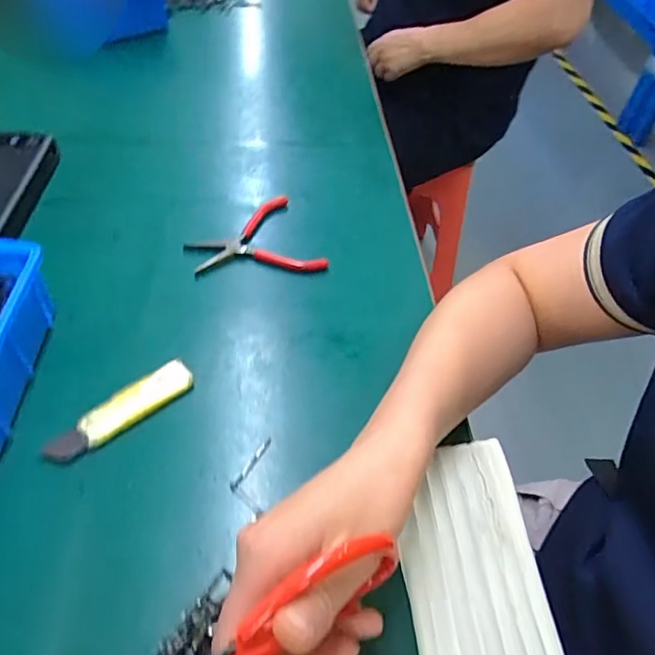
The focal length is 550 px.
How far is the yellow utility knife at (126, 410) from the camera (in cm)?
38.2
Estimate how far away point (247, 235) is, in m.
0.50
